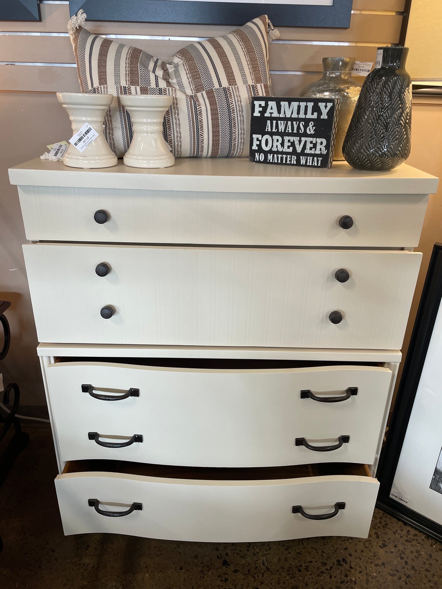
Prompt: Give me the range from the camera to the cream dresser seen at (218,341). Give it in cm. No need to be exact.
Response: Maybe 148 centimetres.

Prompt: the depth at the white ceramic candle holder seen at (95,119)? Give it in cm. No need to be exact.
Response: I'd estimate 137 centimetres.

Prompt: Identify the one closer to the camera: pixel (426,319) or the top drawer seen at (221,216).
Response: The top drawer seen at (221,216) is the nearer one.

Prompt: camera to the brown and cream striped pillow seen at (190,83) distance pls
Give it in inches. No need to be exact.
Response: The camera is 61 inches from the brown and cream striped pillow seen at (190,83).

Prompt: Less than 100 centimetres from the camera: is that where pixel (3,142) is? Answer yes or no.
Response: no

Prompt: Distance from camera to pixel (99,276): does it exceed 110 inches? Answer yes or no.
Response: no

